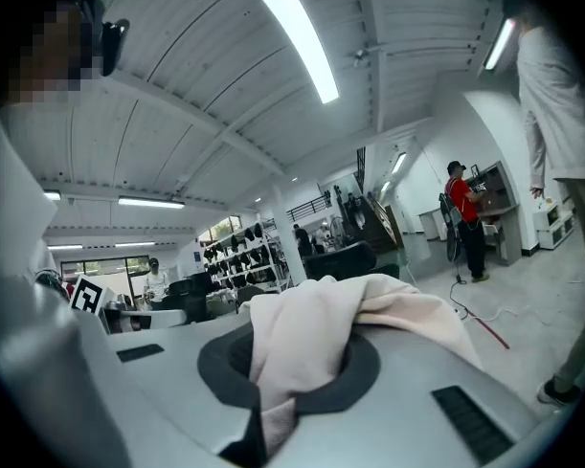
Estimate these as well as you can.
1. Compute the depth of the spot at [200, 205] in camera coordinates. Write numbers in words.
Ten feet.
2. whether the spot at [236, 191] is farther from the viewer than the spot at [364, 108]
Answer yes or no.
Yes.
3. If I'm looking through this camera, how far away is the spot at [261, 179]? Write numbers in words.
Ten feet.
